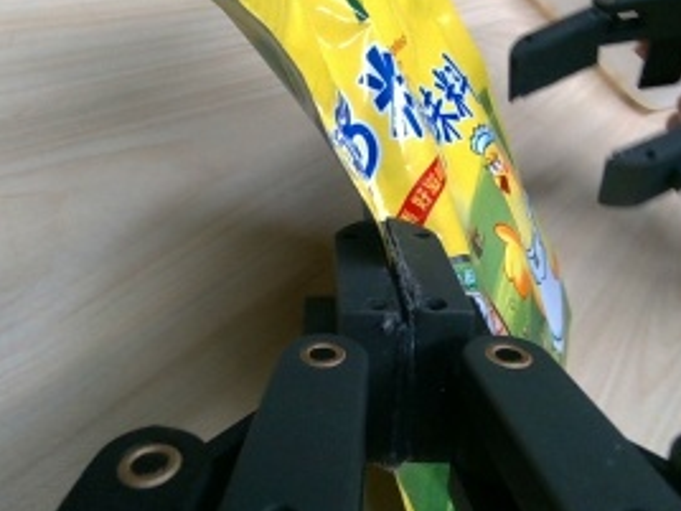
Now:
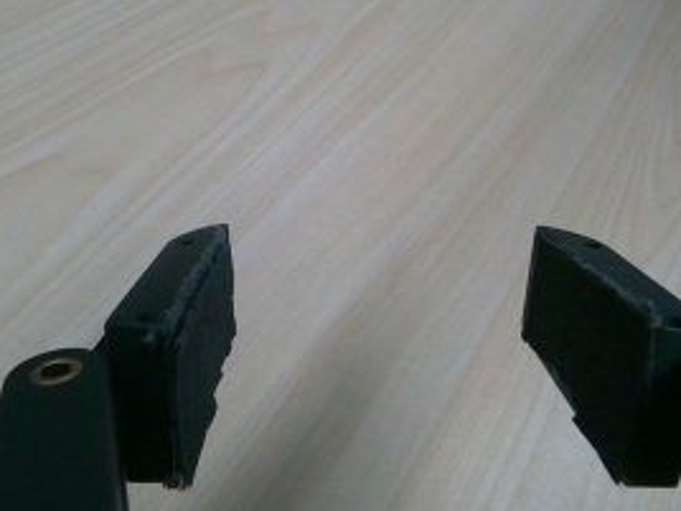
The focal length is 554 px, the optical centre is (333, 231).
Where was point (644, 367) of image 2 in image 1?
on the gripper
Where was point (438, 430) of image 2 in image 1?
hidden
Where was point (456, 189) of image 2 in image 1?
hidden
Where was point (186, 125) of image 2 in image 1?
[291, 153]
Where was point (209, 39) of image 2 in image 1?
hidden
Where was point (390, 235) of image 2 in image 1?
hidden
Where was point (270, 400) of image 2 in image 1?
hidden
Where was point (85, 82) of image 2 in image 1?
[208, 86]
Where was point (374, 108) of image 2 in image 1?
hidden
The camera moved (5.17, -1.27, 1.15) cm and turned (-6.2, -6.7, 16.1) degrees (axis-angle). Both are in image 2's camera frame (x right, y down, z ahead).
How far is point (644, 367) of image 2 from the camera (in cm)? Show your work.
Match in image 1: it moves with the camera, so can't triangulate
Estimated depth ~ 7.2 cm
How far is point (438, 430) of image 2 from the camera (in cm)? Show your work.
Match in image 1: hidden, so can't triangulate
Estimated depth ~ 15.8 cm
